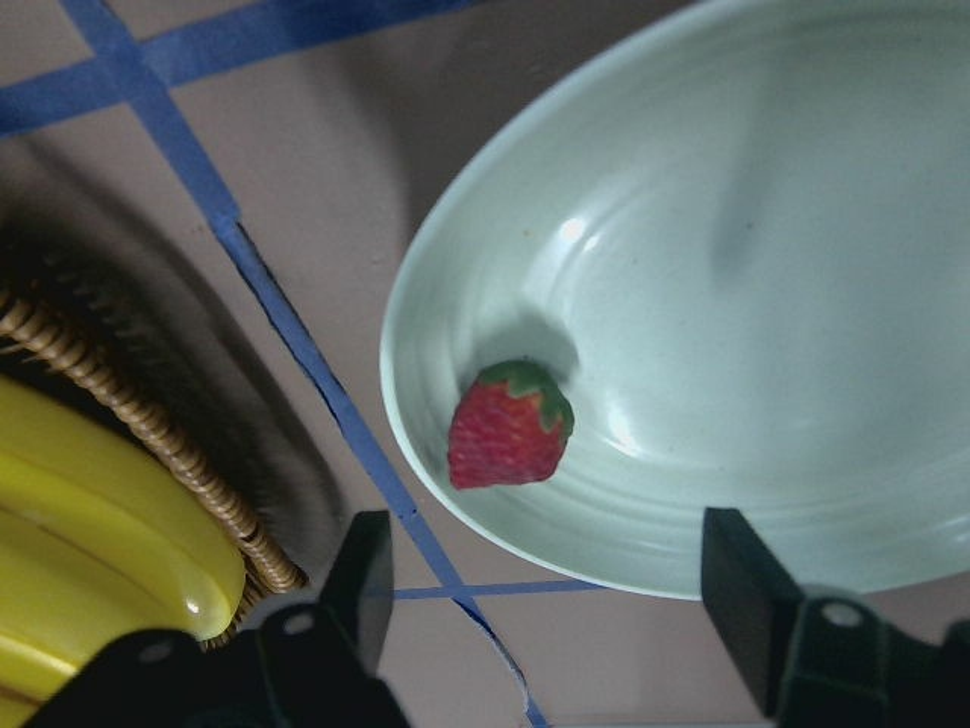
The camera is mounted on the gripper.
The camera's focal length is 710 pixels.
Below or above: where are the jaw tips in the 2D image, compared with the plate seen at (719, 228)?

Below.

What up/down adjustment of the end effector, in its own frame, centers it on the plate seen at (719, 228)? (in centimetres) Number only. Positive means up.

6.8

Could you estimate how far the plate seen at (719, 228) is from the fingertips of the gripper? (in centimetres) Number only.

7.7

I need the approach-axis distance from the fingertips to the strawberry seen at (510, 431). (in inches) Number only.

1.1

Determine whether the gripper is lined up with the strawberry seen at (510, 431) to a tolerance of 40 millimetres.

Yes.

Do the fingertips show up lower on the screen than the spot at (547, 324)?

Yes.

